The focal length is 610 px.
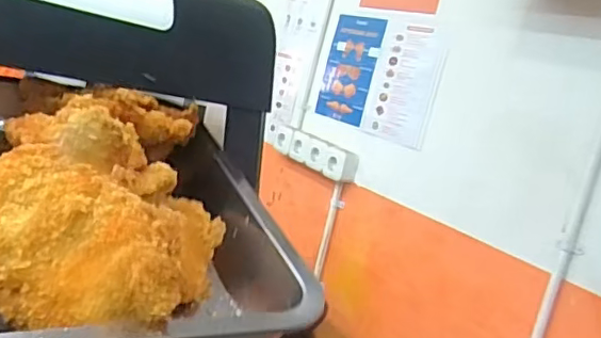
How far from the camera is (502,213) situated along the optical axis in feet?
4.159

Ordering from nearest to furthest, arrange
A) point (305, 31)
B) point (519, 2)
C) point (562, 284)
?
point (562, 284), point (519, 2), point (305, 31)

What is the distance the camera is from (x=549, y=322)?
1.130m

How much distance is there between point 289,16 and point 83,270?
1679 millimetres

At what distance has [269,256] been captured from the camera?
0.388 meters

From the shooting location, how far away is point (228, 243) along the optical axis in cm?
42.4

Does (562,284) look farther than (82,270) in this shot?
Yes

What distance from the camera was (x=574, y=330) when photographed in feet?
3.559

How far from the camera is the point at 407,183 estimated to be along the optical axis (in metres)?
1.477

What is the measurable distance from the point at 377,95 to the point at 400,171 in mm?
212

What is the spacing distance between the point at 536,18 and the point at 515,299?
56.1 cm

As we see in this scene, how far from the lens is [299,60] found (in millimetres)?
1830

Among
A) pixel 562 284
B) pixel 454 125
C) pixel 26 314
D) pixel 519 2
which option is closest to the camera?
pixel 26 314

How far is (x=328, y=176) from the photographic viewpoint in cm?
161.8

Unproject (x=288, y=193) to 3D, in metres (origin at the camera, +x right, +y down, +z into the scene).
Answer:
(-0.034, 0.069, 1.730)

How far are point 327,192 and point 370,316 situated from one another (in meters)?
0.356

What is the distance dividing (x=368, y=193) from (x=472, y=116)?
0.328 m

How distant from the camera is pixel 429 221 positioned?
1.318 m

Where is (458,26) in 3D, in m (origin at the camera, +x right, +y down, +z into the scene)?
(0.362, -0.327, 1.380)

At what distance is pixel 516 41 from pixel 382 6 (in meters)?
0.438

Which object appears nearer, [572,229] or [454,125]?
[572,229]

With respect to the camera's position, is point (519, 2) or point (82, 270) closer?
point (82, 270)

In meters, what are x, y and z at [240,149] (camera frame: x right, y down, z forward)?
(-0.052, -0.017, 0.531)
